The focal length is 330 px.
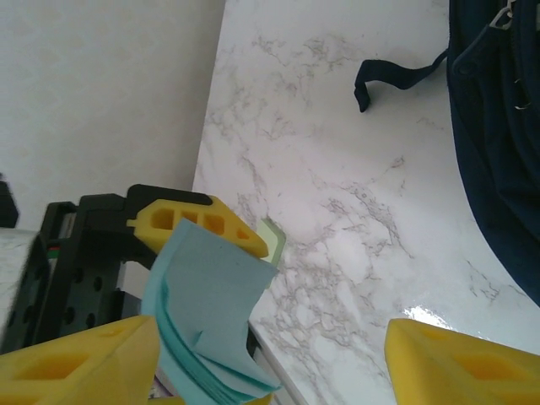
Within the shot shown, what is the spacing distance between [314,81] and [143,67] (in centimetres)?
39.4

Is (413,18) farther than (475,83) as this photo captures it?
Yes

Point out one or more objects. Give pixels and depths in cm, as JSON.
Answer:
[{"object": "marble tabletop", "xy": [321, 169], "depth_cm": 35.7}]

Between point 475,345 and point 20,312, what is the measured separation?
11.5cm

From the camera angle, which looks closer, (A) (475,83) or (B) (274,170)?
(A) (475,83)

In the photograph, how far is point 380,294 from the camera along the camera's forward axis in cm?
28.6

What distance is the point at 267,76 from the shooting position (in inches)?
18.14

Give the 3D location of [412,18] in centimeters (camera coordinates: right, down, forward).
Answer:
(11.6, -15.2, 27.0)

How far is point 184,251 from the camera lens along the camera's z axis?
0.13 metres

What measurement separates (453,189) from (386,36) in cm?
15.1

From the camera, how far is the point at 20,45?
52.1 centimetres

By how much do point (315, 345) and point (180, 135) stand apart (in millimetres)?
515

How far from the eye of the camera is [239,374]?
0.12 metres

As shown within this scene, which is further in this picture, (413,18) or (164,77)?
(164,77)

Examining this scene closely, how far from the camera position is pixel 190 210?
0.16 meters

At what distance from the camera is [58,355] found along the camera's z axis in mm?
71

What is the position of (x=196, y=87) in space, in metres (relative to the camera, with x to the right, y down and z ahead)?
(-0.151, -0.241, 0.678)

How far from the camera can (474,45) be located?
153mm
